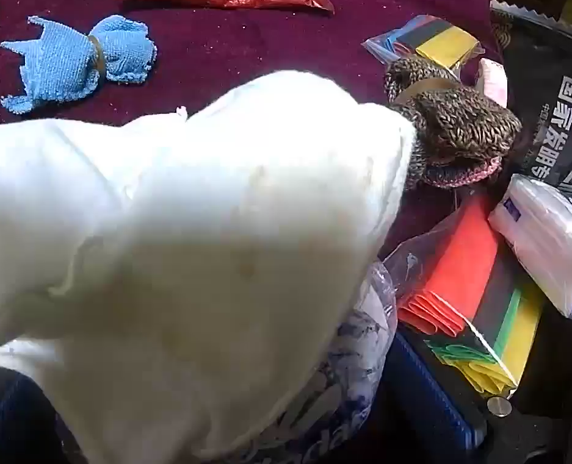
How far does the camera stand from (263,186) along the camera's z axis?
0.219ft

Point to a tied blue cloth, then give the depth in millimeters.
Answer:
(84, 57), 146 millimeters

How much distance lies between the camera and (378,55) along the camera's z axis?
7.77 inches

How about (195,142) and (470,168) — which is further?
(470,168)

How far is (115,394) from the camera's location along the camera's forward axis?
6.0 cm

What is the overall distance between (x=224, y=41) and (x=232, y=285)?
0.195 meters

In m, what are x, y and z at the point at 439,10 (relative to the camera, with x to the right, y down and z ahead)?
(0.162, -0.212, 0.302)

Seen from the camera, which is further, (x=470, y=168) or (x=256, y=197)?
(x=470, y=168)

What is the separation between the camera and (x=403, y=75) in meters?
0.112

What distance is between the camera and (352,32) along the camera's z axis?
0.784ft

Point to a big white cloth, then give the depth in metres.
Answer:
[132, 235], 0.064 metres

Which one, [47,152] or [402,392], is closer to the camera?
[47,152]

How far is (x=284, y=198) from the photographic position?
0.220 ft

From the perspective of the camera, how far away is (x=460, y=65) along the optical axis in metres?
0.204

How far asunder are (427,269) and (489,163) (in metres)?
0.039

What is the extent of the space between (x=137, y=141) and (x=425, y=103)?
80mm

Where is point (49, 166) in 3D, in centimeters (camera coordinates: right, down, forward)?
(-4.5, -1.3, 6.2)

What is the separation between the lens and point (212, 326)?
64 millimetres

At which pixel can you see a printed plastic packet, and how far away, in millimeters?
(327, 381), 74 millimeters

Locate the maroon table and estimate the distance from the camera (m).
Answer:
(230,52), 0.201 m
